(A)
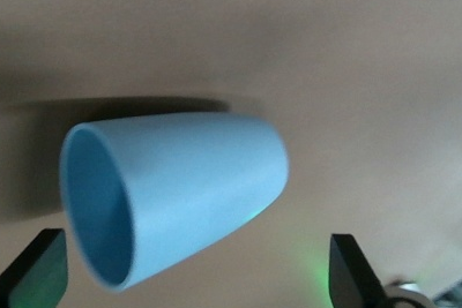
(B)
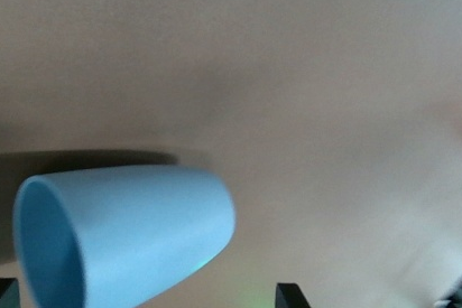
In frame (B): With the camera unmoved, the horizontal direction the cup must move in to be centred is right.
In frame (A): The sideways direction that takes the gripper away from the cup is right.
